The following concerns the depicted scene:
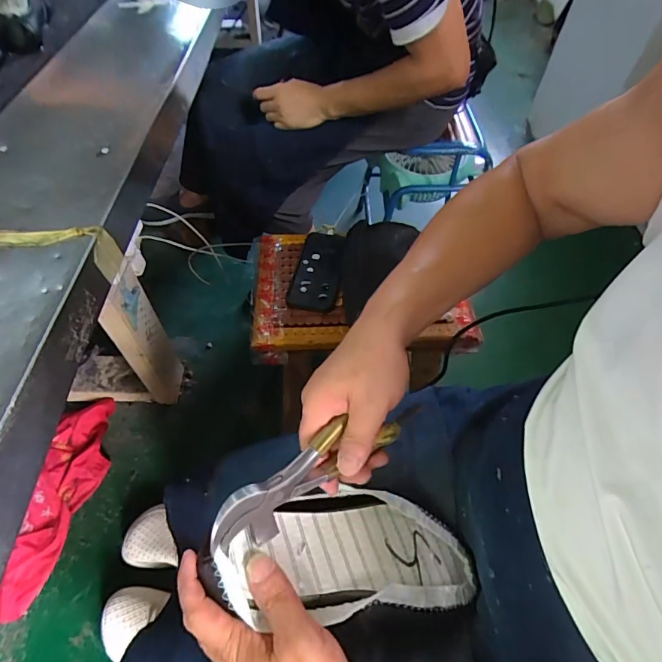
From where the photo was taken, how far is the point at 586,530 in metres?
0.272

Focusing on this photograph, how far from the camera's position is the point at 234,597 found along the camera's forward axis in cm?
30.2

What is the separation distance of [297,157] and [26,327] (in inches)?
25.90

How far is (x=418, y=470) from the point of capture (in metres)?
0.460

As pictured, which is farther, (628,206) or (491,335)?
(491,335)

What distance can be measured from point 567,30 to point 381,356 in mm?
2082

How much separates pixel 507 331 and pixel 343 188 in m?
0.819

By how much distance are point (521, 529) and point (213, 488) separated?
0.322 meters

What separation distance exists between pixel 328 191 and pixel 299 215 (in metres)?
0.341

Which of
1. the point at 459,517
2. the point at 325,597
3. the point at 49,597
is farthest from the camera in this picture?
the point at 49,597

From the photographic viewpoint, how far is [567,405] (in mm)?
316

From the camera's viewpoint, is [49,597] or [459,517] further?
[49,597]

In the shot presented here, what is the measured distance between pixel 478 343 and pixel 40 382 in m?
0.578

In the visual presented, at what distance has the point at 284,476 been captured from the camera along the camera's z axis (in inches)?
12.65

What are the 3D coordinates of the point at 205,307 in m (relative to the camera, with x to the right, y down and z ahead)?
(-0.389, -0.078, 1.297)

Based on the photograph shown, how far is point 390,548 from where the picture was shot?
0.377 meters

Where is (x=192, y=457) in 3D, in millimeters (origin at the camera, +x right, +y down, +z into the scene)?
(-340, 303, 1067)

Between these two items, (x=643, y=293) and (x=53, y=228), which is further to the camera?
(x=53, y=228)

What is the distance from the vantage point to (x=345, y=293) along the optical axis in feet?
2.295

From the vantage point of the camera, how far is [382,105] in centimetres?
74.6

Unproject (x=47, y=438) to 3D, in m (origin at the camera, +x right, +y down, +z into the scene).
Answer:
(-0.237, 0.088, 0.359)

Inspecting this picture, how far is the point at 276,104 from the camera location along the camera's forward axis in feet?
2.644

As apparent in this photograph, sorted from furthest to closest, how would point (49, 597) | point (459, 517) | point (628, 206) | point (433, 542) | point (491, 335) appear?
point (49, 597) → point (491, 335) → point (459, 517) → point (433, 542) → point (628, 206)
